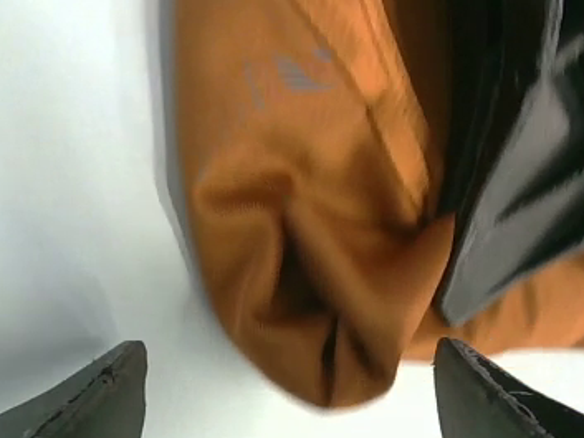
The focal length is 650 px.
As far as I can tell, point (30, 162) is 0.145 metres from the camera.
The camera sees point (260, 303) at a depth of 0.170 metres.
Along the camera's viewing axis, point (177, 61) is 0.163 metres out.
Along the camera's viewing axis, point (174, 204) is 0.168 metres out.
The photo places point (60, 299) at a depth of 0.149 metres.
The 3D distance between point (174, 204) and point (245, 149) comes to 0.023 metres.
